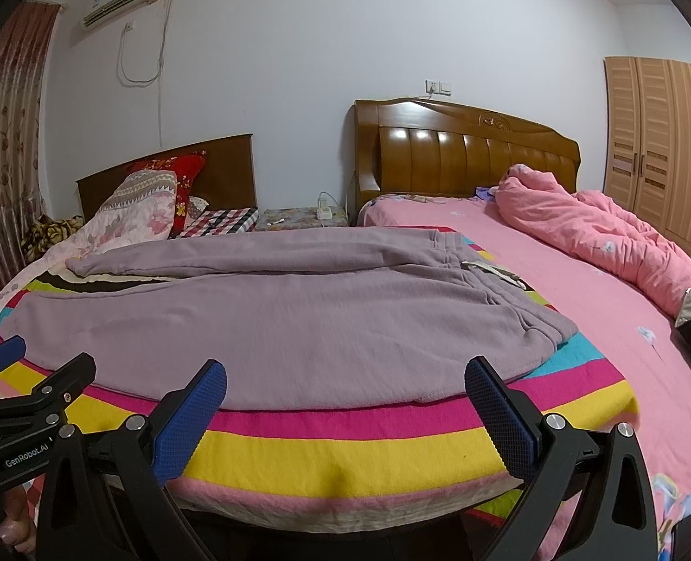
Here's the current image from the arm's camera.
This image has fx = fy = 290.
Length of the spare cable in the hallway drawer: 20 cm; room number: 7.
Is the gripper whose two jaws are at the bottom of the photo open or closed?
The gripper is open.
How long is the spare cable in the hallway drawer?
20 cm
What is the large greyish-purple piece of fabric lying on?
A colourful striped cloth
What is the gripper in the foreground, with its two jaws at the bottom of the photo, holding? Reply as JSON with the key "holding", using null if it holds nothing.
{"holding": null}
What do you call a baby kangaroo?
A joey
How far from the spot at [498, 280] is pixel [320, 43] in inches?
67.8 in
